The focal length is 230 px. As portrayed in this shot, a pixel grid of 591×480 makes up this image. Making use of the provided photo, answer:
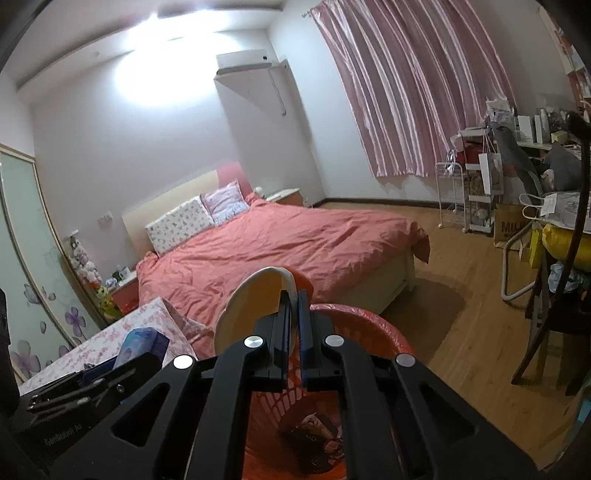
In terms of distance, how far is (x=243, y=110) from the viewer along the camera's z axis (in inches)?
96.89

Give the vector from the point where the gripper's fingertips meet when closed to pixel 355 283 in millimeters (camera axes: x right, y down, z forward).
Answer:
(223, 127, 705)

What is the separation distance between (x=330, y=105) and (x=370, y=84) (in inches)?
28.63

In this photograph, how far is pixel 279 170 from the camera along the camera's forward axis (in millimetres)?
2851

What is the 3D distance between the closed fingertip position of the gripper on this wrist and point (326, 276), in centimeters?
69.9

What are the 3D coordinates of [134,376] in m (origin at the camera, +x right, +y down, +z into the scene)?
(-0.088, 0.074, 0.084)

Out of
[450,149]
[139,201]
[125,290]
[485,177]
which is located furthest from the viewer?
[139,201]

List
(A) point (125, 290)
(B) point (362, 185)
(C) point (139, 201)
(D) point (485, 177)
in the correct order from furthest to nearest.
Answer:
(B) point (362, 185), (C) point (139, 201), (A) point (125, 290), (D) point (485, 177)

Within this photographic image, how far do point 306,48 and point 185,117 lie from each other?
176.4cm

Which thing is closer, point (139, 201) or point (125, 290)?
point (125, 290)

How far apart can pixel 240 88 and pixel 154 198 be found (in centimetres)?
170.6

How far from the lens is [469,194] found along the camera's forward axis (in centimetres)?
134.3

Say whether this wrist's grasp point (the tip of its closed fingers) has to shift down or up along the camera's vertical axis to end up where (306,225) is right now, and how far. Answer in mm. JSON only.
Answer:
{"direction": "up", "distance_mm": 128}

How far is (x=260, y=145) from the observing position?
2.66 metres

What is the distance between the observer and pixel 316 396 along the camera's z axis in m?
0.38

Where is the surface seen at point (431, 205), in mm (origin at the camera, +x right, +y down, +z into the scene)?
(1396, -358, 2035)

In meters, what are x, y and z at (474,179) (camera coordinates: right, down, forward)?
(1.381, -0.468, 1.314)

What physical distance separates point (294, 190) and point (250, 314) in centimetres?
256.2

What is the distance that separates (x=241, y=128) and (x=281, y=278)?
9.256 ft

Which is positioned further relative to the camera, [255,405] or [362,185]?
[362,185]

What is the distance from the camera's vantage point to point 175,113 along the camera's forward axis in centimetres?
202.0

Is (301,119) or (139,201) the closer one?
(139,201)

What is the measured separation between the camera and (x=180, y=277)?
4.230 feet

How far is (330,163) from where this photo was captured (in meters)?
2.95

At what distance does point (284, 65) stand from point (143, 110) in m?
2.01

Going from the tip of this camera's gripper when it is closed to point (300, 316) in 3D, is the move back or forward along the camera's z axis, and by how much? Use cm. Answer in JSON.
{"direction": "back", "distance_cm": 3.3}

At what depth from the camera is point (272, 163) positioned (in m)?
2.78
